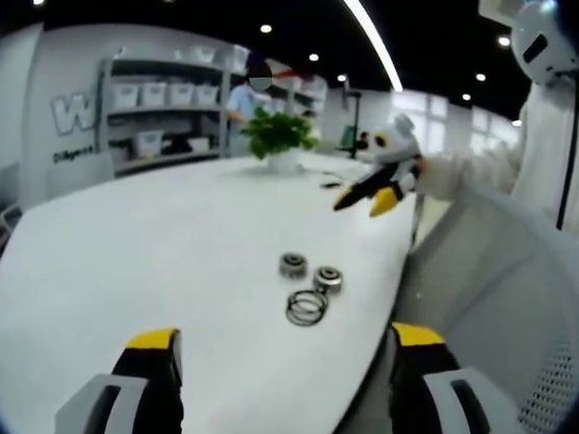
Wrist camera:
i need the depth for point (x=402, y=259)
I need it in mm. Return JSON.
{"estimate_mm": 366}
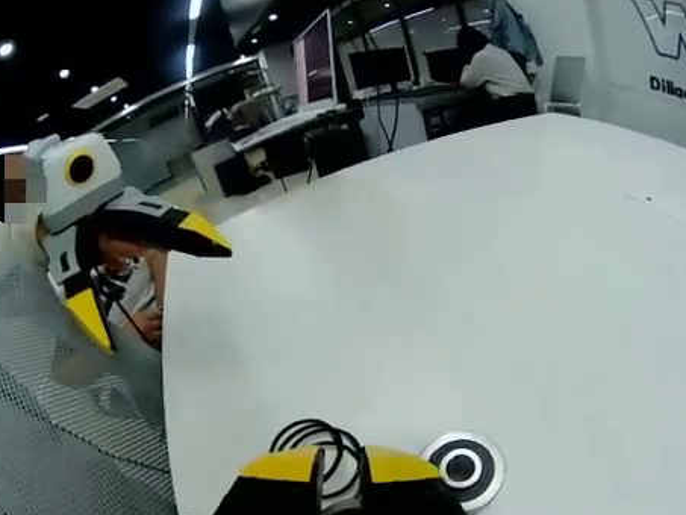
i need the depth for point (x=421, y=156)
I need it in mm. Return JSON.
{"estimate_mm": 587}
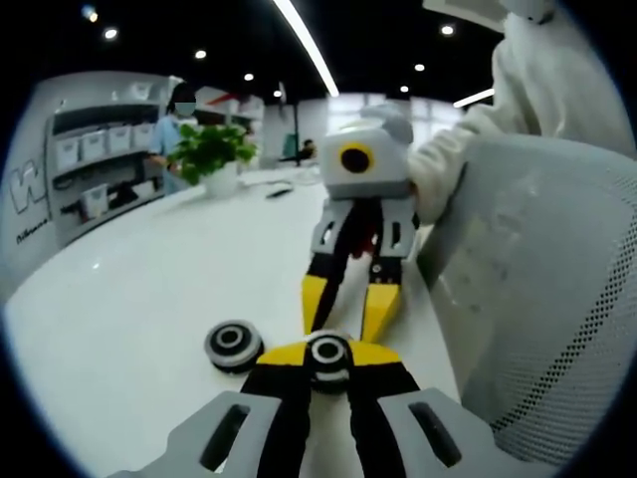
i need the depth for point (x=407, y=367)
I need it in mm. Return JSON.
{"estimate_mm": 120}
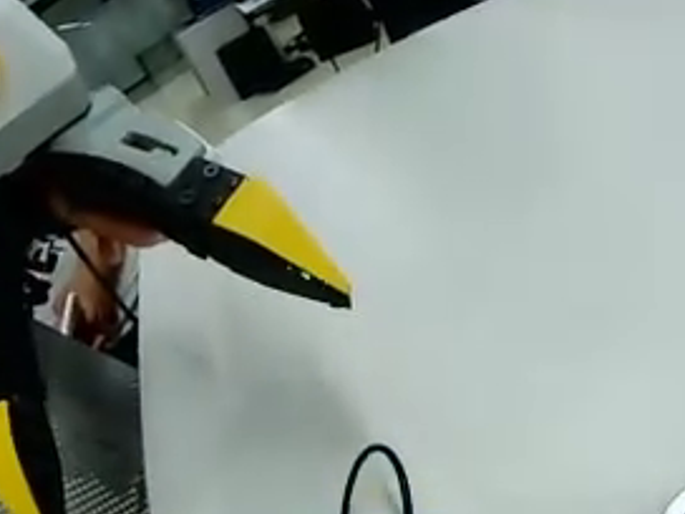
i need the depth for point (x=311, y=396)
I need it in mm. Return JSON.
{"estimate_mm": 206}
